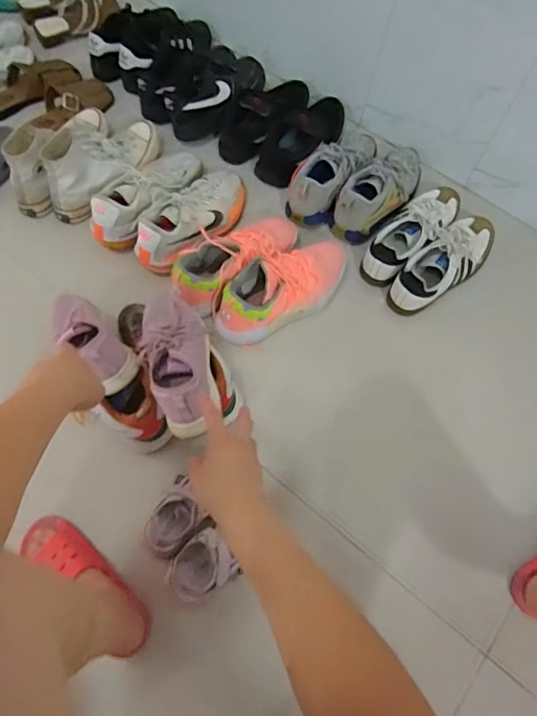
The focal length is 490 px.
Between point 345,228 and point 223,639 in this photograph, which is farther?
point 345,228

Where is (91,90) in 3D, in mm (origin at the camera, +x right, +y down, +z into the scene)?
(-450, -680, 1237)

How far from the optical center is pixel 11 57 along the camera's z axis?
1261 millimetres

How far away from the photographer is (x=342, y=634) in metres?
0.367

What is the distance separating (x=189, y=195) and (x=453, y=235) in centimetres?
56.3

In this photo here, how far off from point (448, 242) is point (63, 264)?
87.6cm

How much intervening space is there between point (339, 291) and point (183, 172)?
0.447 metres

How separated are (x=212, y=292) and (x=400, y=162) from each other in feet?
1.860

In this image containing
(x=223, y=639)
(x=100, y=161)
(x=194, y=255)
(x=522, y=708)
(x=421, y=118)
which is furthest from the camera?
(x=421, y=118)

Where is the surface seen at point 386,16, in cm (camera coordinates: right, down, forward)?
(27.5, -79.6, 113.3)

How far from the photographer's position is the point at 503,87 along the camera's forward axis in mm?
1006

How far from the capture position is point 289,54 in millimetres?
1337

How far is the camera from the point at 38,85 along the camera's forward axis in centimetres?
122.4

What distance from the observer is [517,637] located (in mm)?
752

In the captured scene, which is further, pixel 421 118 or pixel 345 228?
pixel 421 118

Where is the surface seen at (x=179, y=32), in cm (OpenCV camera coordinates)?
(-24.0, -87.6, 130.7)

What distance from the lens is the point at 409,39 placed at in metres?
1.115

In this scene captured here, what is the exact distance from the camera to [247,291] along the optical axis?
3.126 ft

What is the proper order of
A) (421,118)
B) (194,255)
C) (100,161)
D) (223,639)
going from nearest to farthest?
(223,639), (194,255), (100,161), (421,118)

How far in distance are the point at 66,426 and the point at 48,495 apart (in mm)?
124

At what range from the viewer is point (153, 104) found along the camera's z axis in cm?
120.0

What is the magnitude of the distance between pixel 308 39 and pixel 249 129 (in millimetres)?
331

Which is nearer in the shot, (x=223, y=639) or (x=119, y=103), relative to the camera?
(x=223, y=639)
